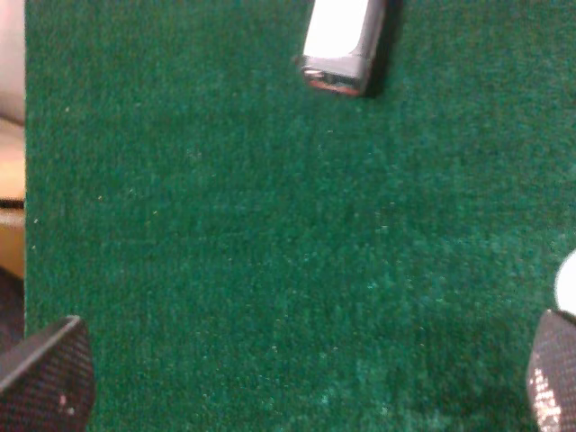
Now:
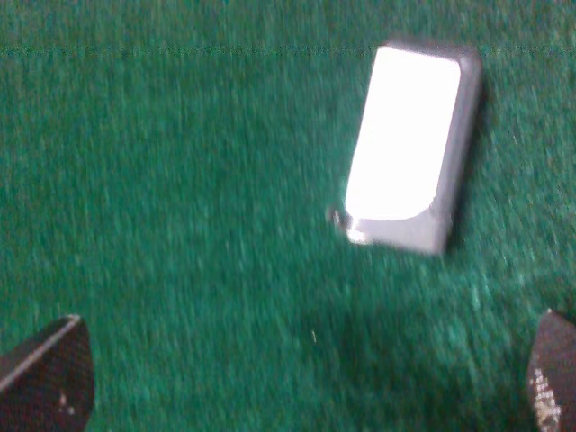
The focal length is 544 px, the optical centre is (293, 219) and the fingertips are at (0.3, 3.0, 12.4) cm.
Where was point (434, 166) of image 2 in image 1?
[359, 13]
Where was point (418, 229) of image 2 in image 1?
[349, 64]
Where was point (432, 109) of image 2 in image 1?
out of view
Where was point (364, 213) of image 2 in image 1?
[315, 54]
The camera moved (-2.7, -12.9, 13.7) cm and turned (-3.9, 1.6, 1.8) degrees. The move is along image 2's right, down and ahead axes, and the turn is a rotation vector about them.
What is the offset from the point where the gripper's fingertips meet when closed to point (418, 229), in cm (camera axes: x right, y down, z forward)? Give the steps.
In image 1: (349, 64)
Lens distortion: small
Without the rotation = (349, 64) rotated by (3.9, -1.6, -1.8) degrees = (329, 22)
Shift in y = 22 - 229 = -207 px
Pixels from centre = 22 - 219 = -197 px
Depth = (focal length * move down - pixels from centre * move ahead) / shift = (544 * (-12.9) - (-197) * 13.7) / (-207) = (-7017.6 - (-2698.9)) / (-207) = -4318.7 / (-207) = 20.9 cm
Right of the camera = (x - centre x) * depth / focal length = (418 - 293) * 20.9 / 544 = 4.8 cm
Down from the camera = (y - centre y) * depth / focal length = (229 - 219) * 20.9 / 544 = 0.4 cm
Offset = (right, down, depth) - fingertips = (4.8, 0.4, 20.9) - (0.3, 3.0, 12.4) = (4.5, -2.6, 8.5) cm
Between the fingers? no
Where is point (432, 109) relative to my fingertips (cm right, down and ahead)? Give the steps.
In image 1: out of view, so can't triangulate
Depth: about 20.8 cm
Right of the camera = (x - centre x) * depth / focal length = (432 - 293) * 20.8 / 544 = 5.3 cm
Down from the camera = (y - centre y) * depth / focal length = (109 - 219) * 20.8 / 544 = -4.2 cm
Offset = (right, down, depth) - fingertips = (5.3, -4.2, 20.8) - (0.3, 3.0, 12.4) = (5.0, -7.2, 8.4) cm
Between the fingers? no
